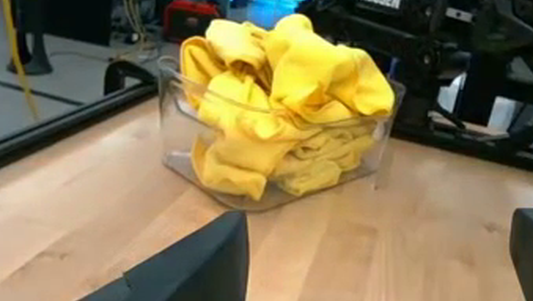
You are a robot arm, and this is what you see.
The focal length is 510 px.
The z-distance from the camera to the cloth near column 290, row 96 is 18 inches.
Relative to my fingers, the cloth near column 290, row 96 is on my left.
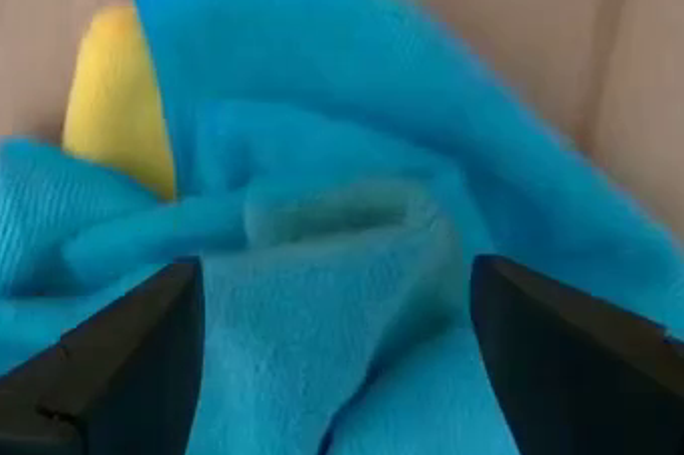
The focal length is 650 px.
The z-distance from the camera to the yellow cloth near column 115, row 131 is 7 inches.
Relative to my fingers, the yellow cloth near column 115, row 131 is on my left.
